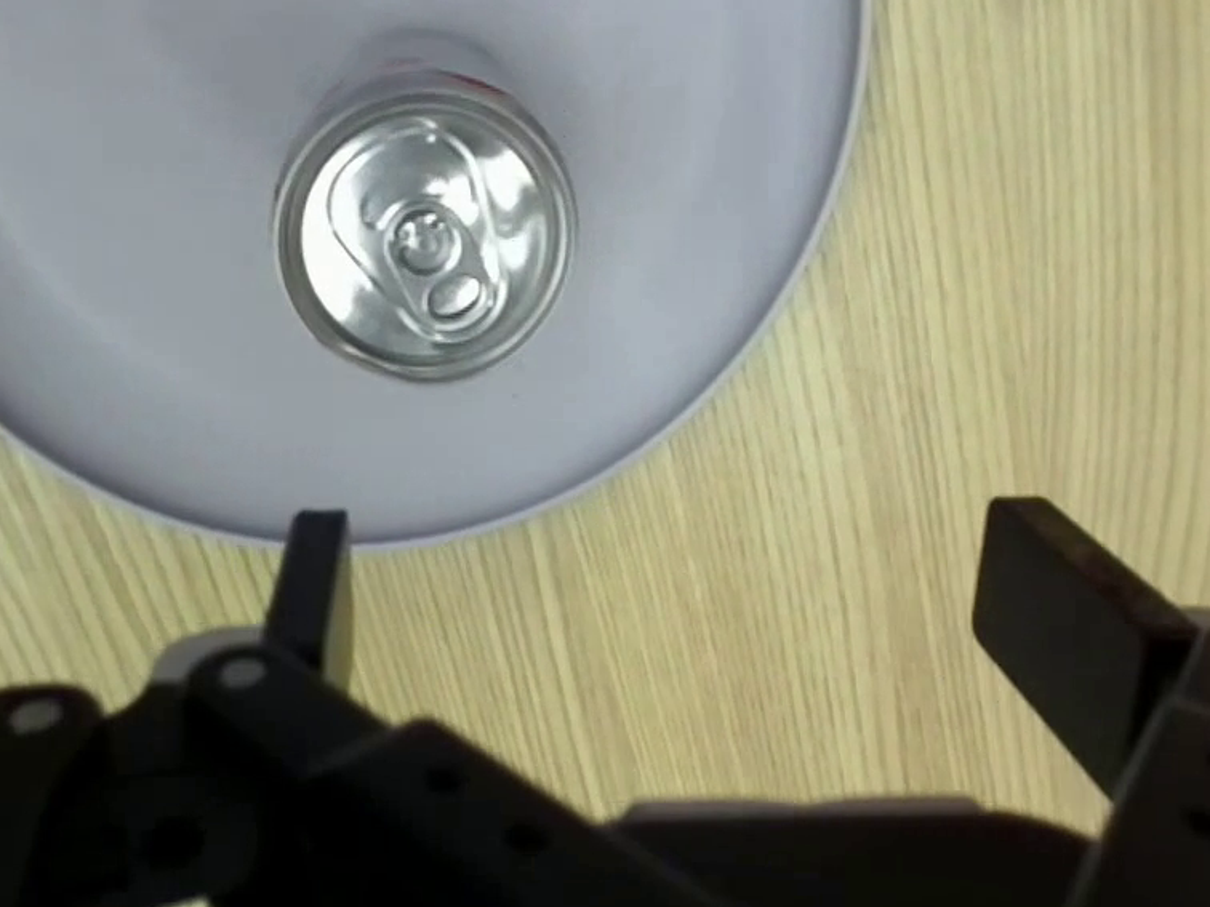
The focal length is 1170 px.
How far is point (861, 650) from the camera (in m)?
0.370
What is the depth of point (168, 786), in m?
0.105
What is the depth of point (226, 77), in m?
0.298
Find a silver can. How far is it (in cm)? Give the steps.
Location: (424, 213)
Endpoints: (298, 146), (564, 279)
Size in pixels = sqrt((564 - 298)^2 + (279 - 146)^2) = 297 px
True size ≈ 5.3 cm
Distance from the camera = focal length * true size / size in pixels = 1170 * 5.3 / 297 = 20.9 cm
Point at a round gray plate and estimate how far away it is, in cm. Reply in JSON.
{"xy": [76, 21], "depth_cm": 29.3}
